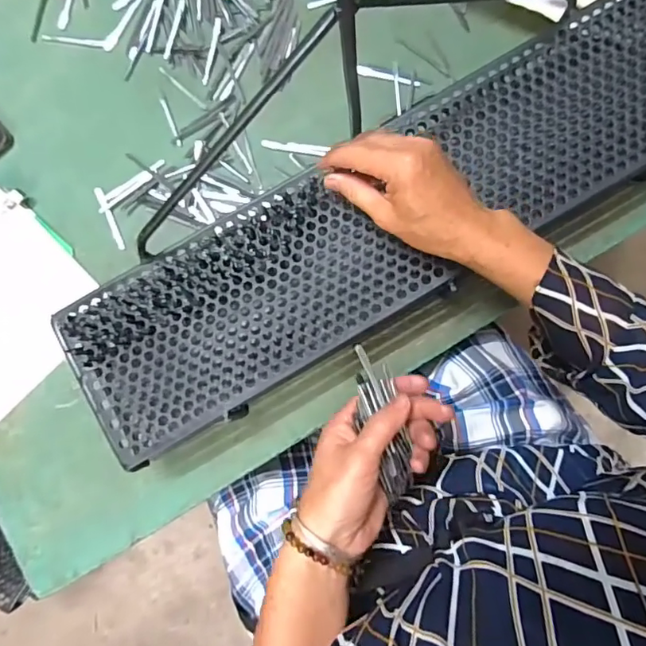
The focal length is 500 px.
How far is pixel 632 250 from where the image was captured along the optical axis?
3.329 feet

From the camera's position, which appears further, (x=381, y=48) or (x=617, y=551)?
(x=381, y=48)

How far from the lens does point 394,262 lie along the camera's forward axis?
0.403 metres

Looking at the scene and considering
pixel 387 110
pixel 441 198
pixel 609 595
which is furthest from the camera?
pixel 387 110

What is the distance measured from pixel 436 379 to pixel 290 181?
0.239m

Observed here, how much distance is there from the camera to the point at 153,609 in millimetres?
1108

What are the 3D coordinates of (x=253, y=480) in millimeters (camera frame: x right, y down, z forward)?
(-67, 154, 518)

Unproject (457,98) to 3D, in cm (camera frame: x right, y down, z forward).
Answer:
(11.7, -19.5, 40.6)

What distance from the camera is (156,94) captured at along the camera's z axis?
1.656ft

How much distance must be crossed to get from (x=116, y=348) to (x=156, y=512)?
0.533ft

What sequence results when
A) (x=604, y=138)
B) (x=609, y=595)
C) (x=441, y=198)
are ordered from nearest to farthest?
(x=609, y=595), (x=441, y=198), (x=604, y=138)

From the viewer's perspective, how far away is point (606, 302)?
32.3cm

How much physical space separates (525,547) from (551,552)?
0.016 metres

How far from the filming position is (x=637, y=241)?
3.316 ft

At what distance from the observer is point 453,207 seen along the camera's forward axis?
1.095ft

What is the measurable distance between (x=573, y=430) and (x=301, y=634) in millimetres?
317

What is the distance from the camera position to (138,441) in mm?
421

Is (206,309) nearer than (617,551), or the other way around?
(617,551)

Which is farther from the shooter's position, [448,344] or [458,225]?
[448,344]

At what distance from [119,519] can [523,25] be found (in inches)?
23.95

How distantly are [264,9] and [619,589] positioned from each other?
0.559 meters

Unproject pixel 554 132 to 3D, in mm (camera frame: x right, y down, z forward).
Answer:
(196, -162, 392)

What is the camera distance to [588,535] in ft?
0.839
